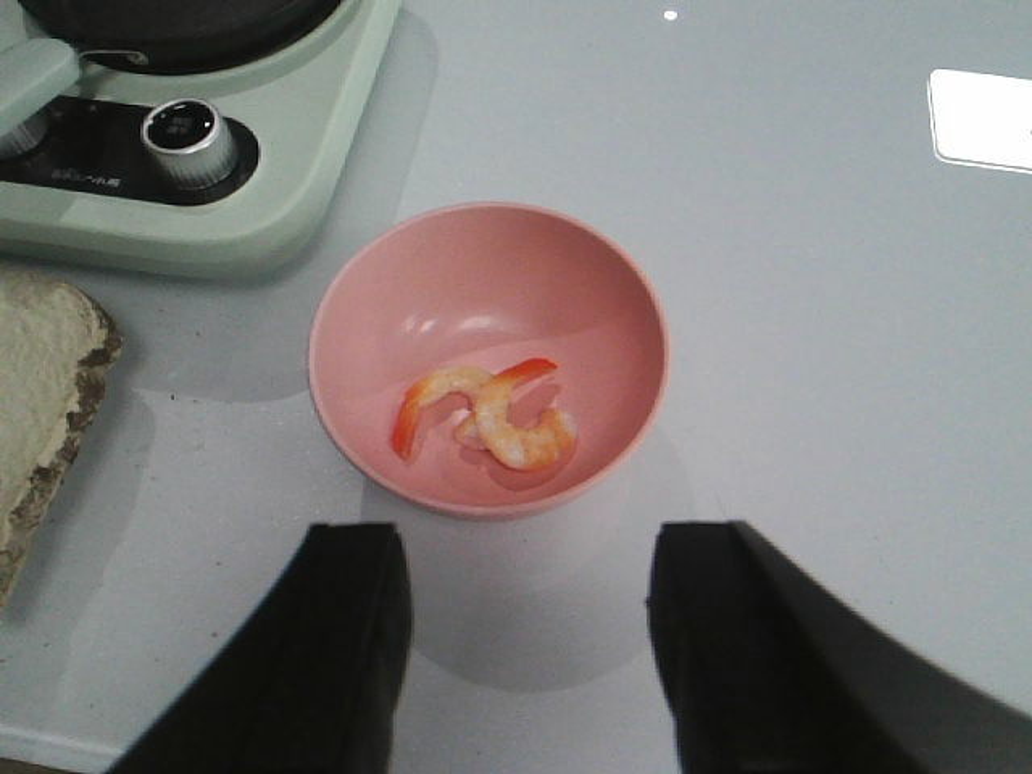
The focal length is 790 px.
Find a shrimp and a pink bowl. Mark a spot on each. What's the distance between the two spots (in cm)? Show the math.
Shrimp: pixel (463, 379), depth ~ 33.7 cm
Pink bowl: pixel (489, 286), depth ~ 34.2 cm
Offset in the image plane ~ 4.2 cm
Depth offset = 34.2 - 33.7 = 0.5 cm
Straight-line distance = sqrt(offset in the image plane**2 + depth offset**2) = sqrt(4.2**2 + 0.5**2) = 4.2 cm
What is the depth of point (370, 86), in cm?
39.3
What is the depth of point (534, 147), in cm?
42.1
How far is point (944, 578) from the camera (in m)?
0.309
